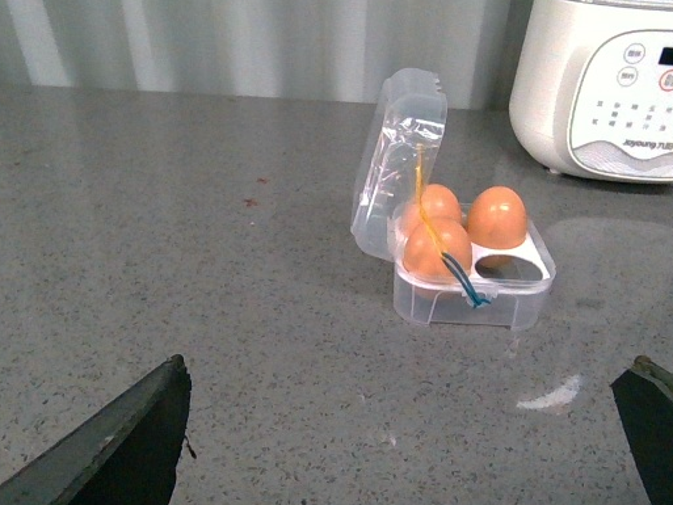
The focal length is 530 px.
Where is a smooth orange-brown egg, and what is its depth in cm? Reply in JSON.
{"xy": [497, 224], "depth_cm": 34.8}
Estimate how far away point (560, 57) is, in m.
0.486
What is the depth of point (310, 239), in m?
0.413
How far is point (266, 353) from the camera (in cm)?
30.3
